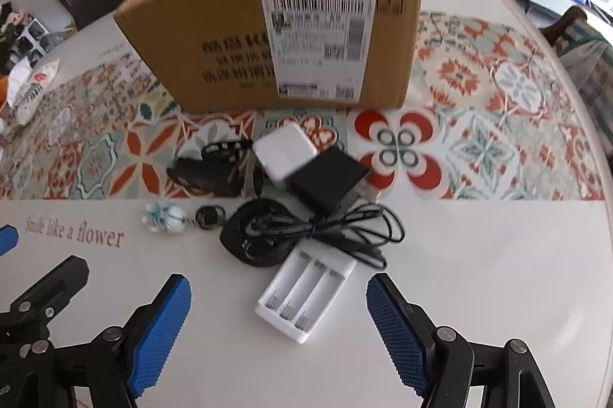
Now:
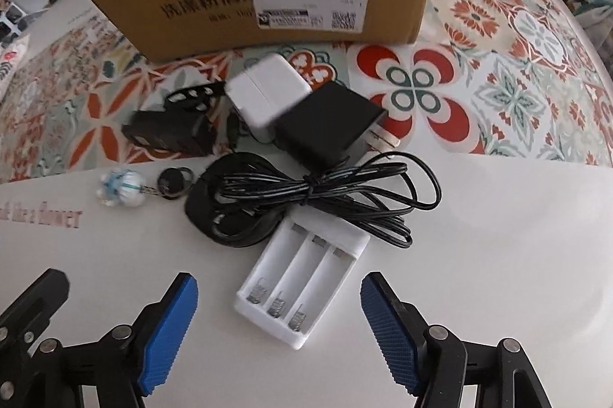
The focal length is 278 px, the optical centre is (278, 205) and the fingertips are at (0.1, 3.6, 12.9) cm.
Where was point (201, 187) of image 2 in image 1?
[234, 223]
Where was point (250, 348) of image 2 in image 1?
[266, 343]
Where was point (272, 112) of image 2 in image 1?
[288, 169]
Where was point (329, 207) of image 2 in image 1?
[327, 240]
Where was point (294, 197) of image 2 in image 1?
[302, 233]
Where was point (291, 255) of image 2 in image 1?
[298, 274]
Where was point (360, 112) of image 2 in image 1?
[352, 171]
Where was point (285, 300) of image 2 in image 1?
[293, 307]
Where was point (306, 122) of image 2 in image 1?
[312, 177]
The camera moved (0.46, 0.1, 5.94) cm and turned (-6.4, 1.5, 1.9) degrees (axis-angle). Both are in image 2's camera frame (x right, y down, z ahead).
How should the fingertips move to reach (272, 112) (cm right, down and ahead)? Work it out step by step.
Match in image 1: (288, 169)
Lens distortion: too large to triangulate
Depth ~ 15.3 cm
Right of the camera ~ -0.3 cm
Down from the camera ~ -5.3 cm
Offset = (right, down, depth) - fingertips = (-0.3, -5.3, 15.3) - (0.1, 3.6, 12.9) = (-0.4, -8.9, 2.4) cm
Would closing now pinch that exact spot? no
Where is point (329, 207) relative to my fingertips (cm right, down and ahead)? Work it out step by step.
Match in image 1: (327, 240)
Lens distortion: small
Without the rotation = (327, 240) rotated by (6.4, -1.5, -1.9) degrees = (320, 207)
Shift in x = 320 - 329 = -9 px, too small to triangulate
Depth ~ 13.8 cm
Right of the camera = (x - centre x) * depth / focal length = (329 - 278) * 13.8 / 278 = 2.5 cm
Down from the camera = (y - centre y) * depth / focal length = (207 - 205) * 13.8 / 278 = 0.1 cm
Offset = (right, down, depth) - fingertips = (2.5, 0.1, 13.8) - (0.1, 3.6, 12.9) = (2.4, -3.5, 0.9) cm
Would closing now pinch that exact spot? no
